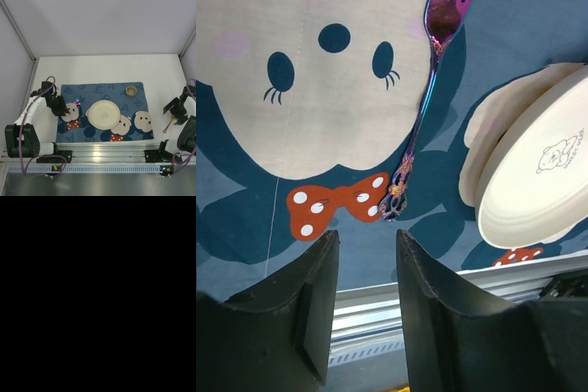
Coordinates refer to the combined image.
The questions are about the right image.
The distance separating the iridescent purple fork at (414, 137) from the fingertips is 9 cm.
